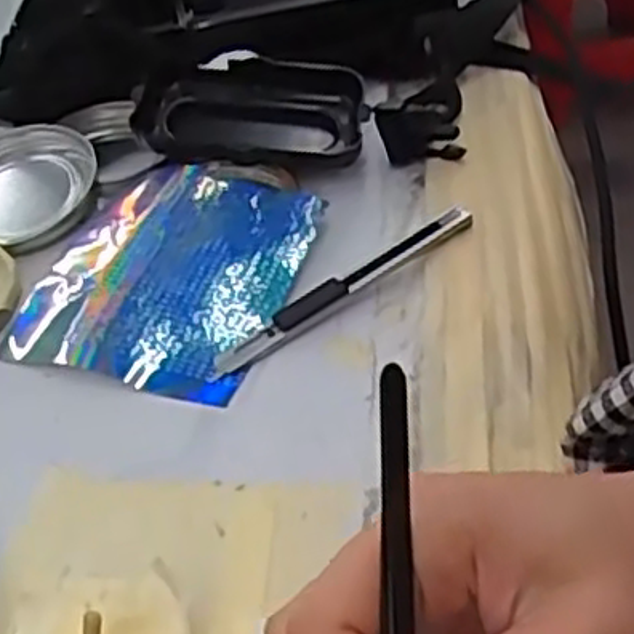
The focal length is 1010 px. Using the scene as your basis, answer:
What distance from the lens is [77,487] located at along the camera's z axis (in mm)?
352

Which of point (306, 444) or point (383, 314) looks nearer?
point (306, 444)

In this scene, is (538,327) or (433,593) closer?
(433,593)

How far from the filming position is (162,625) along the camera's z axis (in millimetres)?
272

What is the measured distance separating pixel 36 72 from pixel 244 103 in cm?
12.7

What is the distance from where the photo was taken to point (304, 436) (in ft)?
1.205

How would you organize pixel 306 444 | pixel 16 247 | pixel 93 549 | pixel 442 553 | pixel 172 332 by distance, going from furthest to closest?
pixel 16 247 > pixel 172 332 > pixel 306 444 > pixel 93 549 > pixel 442 553

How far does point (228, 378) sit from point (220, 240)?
7.5 cm

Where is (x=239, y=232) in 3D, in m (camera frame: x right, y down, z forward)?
(-0.034, -0.037, 0.443)

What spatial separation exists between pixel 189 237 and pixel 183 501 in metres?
0.134

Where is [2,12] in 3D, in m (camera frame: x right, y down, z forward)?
(-0.256, -0.248, 0.805)

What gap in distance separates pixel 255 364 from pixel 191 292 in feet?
0.158

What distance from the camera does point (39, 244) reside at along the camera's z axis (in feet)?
1.521

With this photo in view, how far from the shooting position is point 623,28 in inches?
92.31

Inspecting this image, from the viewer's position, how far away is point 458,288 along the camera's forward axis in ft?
1.335

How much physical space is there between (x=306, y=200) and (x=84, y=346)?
122 mm

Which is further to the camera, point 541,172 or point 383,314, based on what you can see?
point 541,172

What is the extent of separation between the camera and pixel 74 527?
34.0 centimetres

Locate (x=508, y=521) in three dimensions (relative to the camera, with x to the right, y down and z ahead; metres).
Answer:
(0.045, 0.048, 0.243)

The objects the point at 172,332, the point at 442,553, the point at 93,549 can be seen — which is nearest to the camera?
the point at 442,553

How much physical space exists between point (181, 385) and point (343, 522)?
9.1 cm

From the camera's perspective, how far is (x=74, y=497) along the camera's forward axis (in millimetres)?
349

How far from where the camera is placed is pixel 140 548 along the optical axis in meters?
0.335
